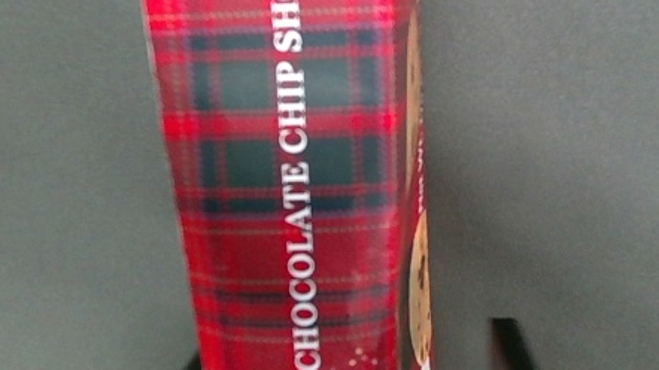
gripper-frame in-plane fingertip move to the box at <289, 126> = left: 1 centimeter, up: 7 centimeters
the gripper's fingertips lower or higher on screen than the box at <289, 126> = lower
